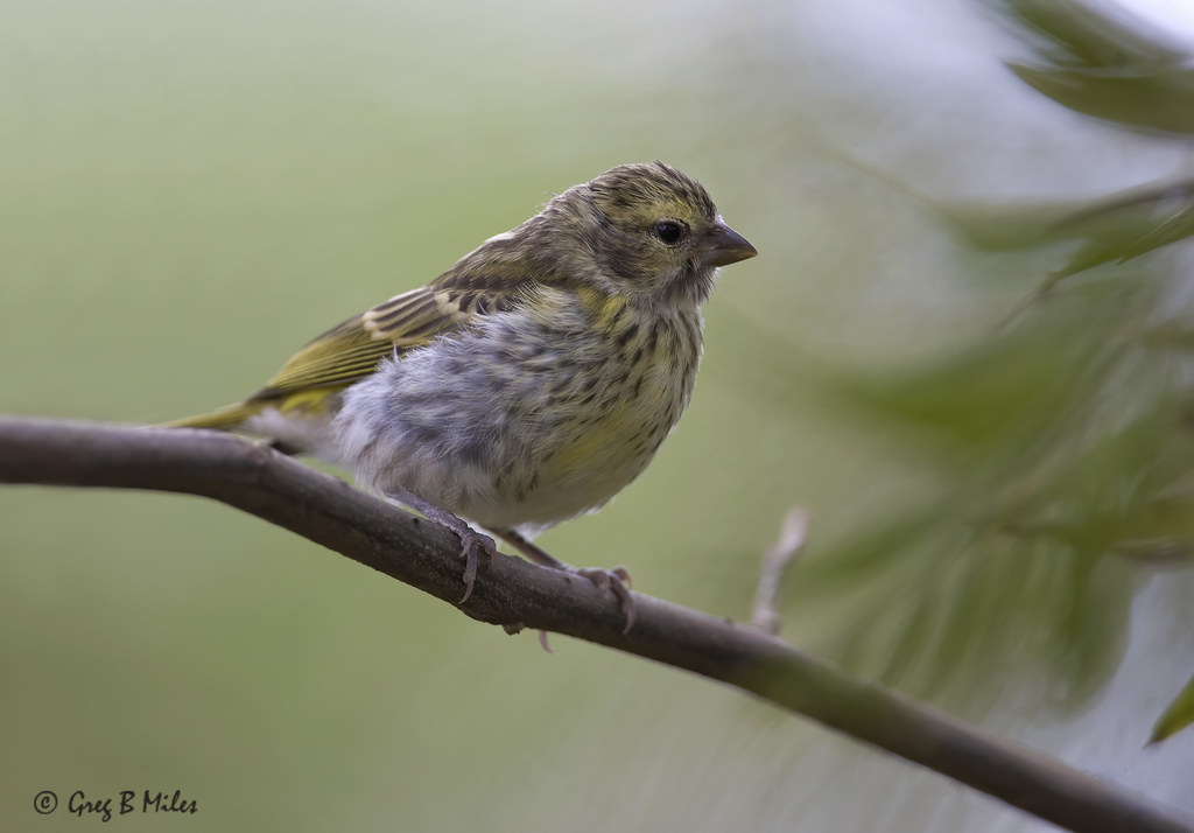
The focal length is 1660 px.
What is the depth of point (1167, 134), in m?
0.189
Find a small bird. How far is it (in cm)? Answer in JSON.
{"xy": [514, 366], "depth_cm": 30.9}
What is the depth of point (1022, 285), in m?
0.191
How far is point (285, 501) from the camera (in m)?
0.204
